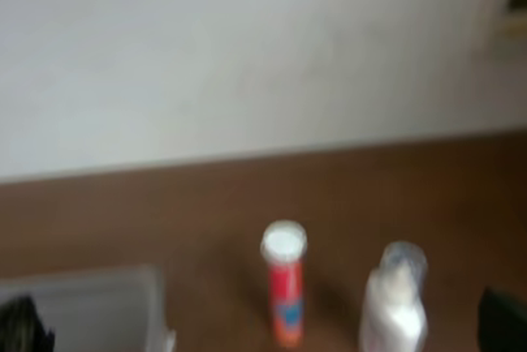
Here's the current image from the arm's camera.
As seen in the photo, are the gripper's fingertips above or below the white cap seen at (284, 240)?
below
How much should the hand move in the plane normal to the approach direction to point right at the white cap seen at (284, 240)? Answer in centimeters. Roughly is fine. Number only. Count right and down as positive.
[+3, +13]
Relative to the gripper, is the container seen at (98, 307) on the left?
yes
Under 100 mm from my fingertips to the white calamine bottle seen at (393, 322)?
no
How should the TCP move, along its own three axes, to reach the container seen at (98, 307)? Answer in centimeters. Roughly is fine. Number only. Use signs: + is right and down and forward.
[-14, +22, +23]
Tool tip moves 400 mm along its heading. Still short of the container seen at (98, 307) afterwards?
no
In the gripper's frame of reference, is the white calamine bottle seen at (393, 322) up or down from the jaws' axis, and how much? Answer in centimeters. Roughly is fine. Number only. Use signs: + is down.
+17
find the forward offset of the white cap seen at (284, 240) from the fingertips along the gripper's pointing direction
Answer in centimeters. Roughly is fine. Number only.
21
